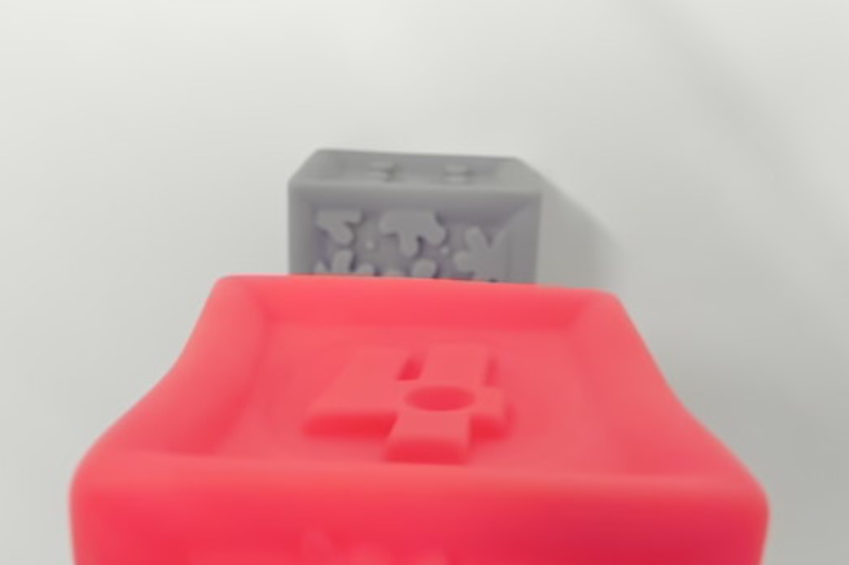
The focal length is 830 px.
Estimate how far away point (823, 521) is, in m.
0.256
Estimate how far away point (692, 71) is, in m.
0.218
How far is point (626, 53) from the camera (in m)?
0.217
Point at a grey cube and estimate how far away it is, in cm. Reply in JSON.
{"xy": [371, 212], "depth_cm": 17.7}
